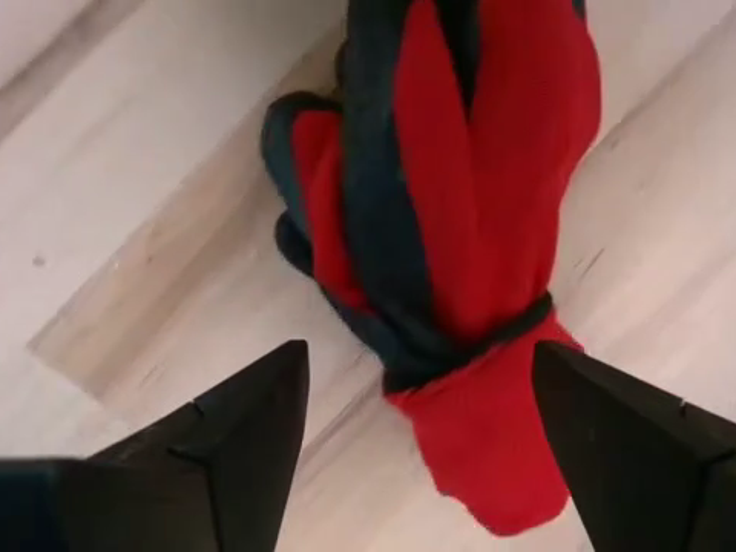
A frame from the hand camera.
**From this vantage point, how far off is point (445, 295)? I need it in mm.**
126mm

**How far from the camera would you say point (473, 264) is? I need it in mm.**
123mm

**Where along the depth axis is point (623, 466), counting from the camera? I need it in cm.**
7cm

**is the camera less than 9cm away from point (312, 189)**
No

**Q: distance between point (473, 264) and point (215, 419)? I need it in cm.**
7cm

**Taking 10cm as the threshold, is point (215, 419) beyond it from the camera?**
No

